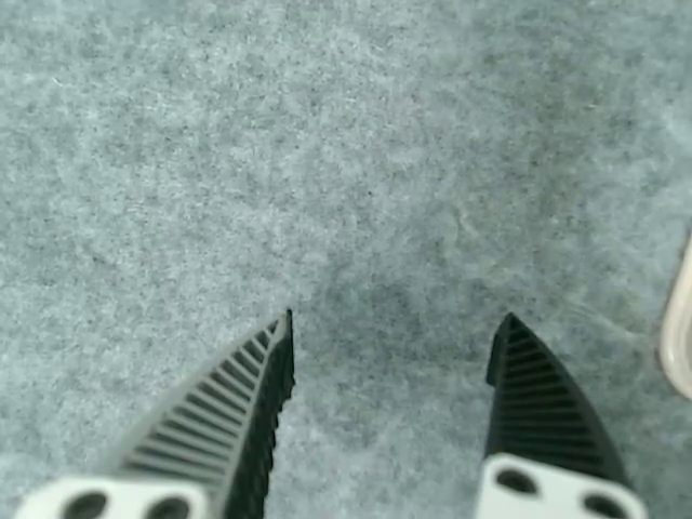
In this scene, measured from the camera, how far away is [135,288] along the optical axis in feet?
0.484

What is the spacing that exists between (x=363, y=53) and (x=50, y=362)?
0.133 m

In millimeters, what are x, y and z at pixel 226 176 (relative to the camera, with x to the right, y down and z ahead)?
(-35, -26, 147)

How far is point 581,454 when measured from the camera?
81 mm

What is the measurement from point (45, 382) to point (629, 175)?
0.186m

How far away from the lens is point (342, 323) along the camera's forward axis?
147mm

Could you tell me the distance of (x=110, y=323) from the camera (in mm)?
148

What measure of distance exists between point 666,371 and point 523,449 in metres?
0.089

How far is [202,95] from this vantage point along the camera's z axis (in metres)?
0.148

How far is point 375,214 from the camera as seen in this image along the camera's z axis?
147 millimetres

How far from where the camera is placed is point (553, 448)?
83mm

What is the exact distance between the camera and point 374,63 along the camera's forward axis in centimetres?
14.7

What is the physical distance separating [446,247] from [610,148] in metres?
0.057

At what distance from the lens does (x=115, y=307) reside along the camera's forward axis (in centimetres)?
14.8

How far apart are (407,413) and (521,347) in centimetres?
5.0

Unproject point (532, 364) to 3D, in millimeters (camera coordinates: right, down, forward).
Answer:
(40, 21, 104)

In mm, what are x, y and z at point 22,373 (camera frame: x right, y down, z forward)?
(-97, 33, 148)

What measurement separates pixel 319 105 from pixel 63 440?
0.127 m
